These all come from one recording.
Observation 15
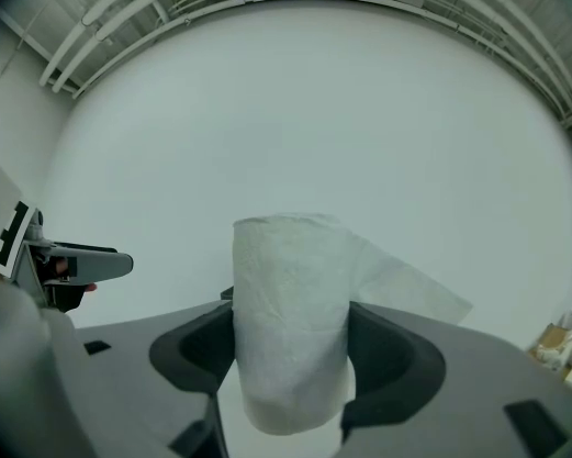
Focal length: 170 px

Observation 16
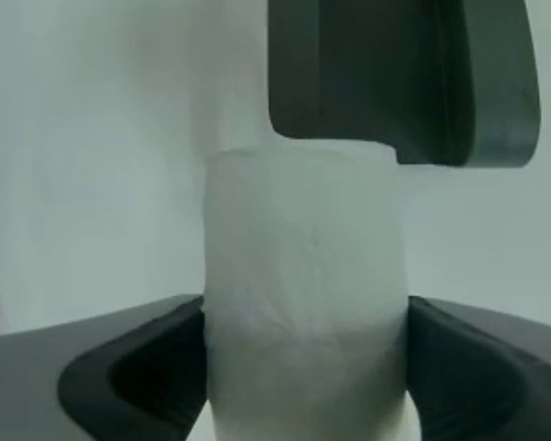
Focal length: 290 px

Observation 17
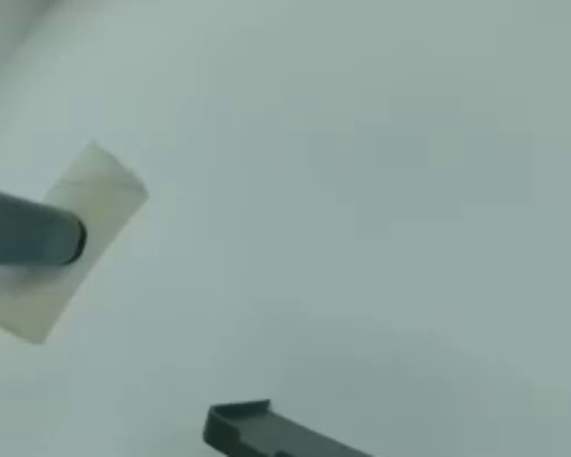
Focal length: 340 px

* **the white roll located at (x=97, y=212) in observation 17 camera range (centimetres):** 17.4
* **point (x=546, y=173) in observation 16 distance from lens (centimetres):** 12.4
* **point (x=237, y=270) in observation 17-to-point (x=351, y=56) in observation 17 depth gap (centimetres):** 7.2
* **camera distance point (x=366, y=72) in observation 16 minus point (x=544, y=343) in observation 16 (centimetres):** 9.2
